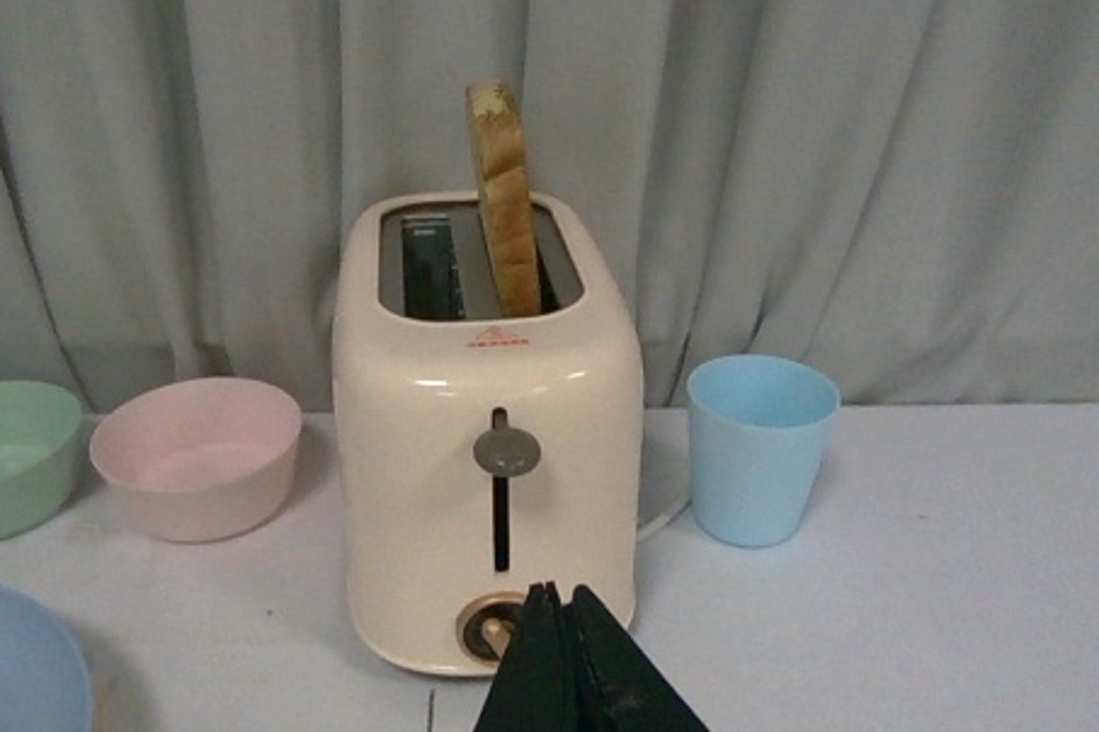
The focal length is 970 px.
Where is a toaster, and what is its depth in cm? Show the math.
Pixel: (486, 430)
Opposite edges: (338, 433), (639, 433)
Apparent span = 639 - 338 = 301 px
True span ~ 12.0 cm
Depth = focal length * true span / apparent span = 970 * 12.0 / 301 = 38.7 cm
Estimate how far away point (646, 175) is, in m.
0.520
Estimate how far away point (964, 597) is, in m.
0.477
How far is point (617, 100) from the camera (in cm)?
50.1
